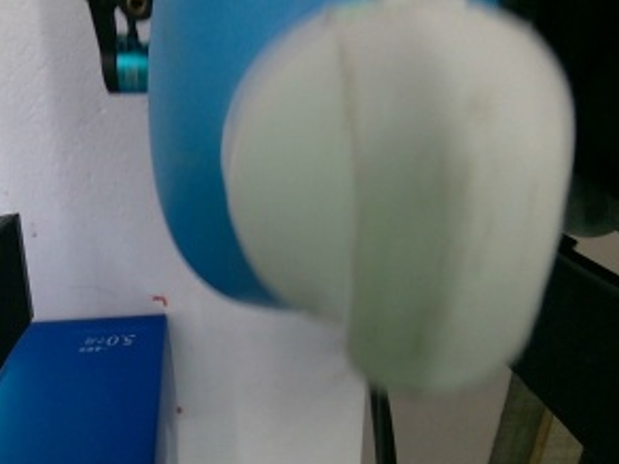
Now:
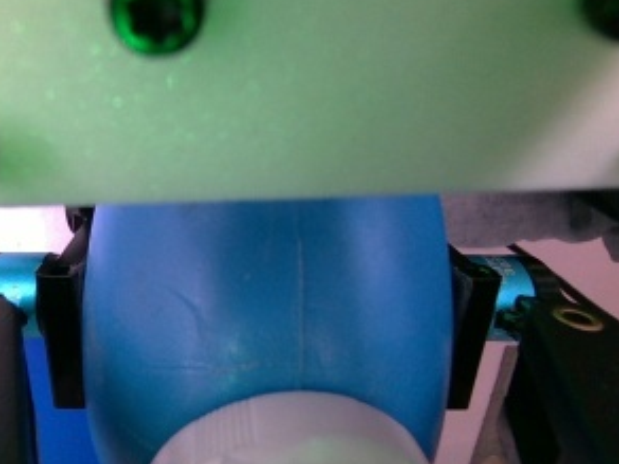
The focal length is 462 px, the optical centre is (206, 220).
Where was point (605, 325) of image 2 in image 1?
on the gripper
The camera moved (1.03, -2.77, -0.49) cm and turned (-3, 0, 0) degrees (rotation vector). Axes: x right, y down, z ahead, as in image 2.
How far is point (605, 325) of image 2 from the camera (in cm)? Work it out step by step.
In image 1: it moves with the camera, so can't triangulate
Depth ≈ 7.0 cm
